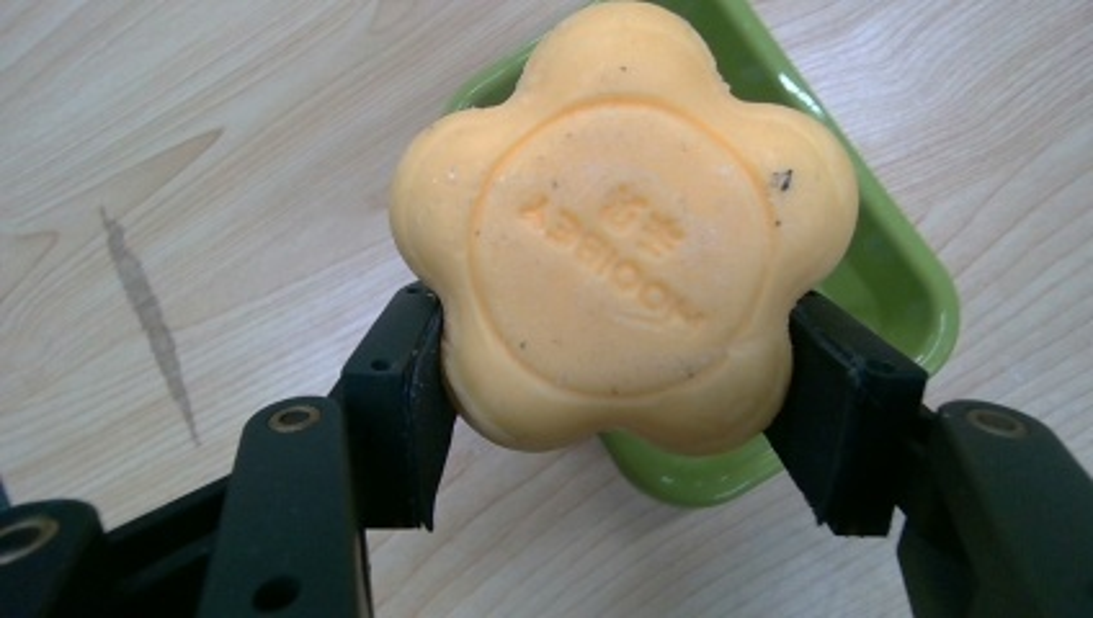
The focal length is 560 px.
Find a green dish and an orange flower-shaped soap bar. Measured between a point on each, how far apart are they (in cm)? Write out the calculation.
Green dish: at (890, 284), depth ≈ 14.0 cm
Orange flower-shaped soap bar: at (625, 209), depth ≈ 7.0 cm
Gap in the image plane ≈ 7.7 cm
Depth gap = 14.0 - 7.0 = 7.0 cm
Distance = sqrt(gap in the image plane^2 + depth gap^2) = sqrt(7.7^2 + 7.0^2) = 10.4 cm
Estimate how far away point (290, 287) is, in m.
0.190
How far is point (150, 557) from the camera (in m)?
0.063
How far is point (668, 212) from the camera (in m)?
0.070
